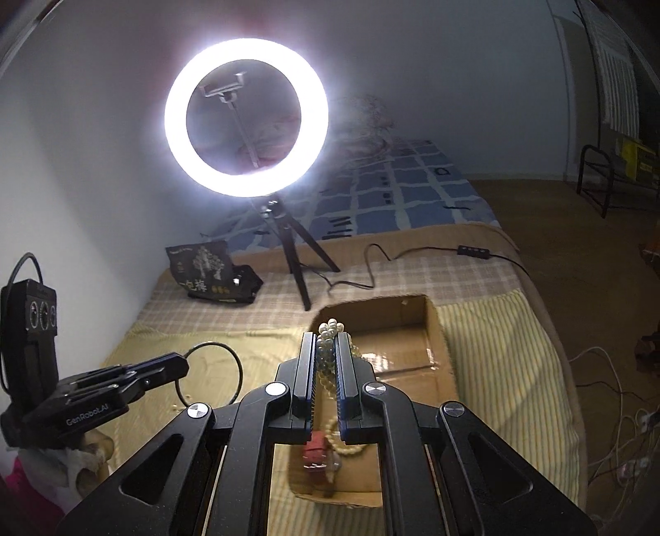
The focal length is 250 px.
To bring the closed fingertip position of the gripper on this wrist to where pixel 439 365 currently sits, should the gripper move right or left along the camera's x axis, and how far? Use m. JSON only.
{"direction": "right", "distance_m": 0.142}

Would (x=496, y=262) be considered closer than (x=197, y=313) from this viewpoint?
Yes

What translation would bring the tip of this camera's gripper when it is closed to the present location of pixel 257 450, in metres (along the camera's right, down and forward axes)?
(-0.017, 0.004, -0.082)

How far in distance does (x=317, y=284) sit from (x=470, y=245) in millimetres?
336

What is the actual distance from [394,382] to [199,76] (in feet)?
1.665

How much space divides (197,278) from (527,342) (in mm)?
645

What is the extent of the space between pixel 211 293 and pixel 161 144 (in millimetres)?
640

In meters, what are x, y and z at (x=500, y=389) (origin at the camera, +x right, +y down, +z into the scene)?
(0.226, 0.148, 0.244)

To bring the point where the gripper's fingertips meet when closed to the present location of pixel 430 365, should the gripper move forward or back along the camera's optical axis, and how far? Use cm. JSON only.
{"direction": "forward", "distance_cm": 17.6}

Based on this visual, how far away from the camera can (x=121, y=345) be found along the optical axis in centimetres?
50.1

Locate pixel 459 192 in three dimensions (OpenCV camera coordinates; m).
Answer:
(0.423, -0.256, 0.688)

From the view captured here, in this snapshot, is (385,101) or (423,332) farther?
(385,101)

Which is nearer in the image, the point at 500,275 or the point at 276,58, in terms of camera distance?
the point at 276,58

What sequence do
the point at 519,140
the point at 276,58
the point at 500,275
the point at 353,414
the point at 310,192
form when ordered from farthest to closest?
the point at 519,140 > the point at 310,192 > the point at 500,275 > the point at 276,58 > the point at 353,414

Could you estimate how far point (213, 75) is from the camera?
0.252m

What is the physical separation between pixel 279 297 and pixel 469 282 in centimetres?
36.7

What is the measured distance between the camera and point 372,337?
36.8 centimetres

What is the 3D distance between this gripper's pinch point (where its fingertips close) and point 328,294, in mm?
352

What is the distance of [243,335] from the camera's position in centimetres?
44.8

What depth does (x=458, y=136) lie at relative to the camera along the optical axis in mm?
1245

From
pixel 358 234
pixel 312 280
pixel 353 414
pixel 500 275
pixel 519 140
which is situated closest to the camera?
pixel 353 414

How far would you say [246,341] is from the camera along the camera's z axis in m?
0.434

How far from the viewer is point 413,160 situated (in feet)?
3.322

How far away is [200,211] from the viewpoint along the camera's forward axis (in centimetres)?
92.5

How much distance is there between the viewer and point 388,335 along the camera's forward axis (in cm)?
36.3

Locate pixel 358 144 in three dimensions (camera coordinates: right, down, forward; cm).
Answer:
(14.7, -56.0, 98.9)

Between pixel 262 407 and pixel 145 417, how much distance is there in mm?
484
